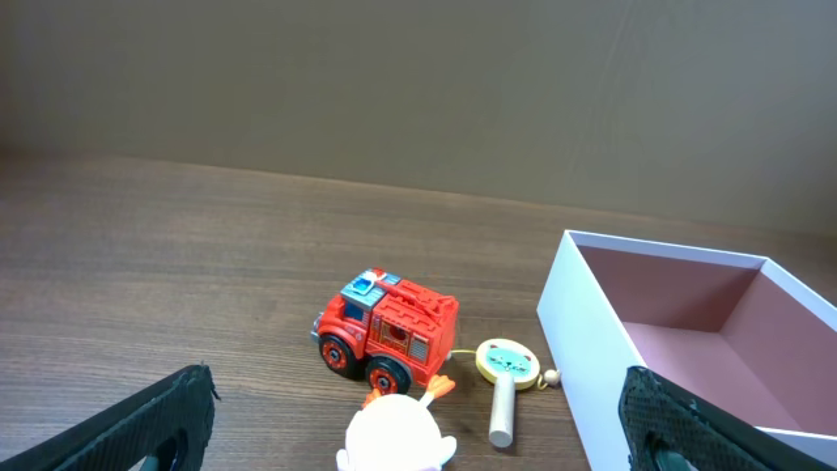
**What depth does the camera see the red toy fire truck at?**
About 0.285 m.

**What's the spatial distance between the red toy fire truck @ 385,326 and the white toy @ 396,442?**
About 0.080 m.

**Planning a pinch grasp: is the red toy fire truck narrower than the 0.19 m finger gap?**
Yep.

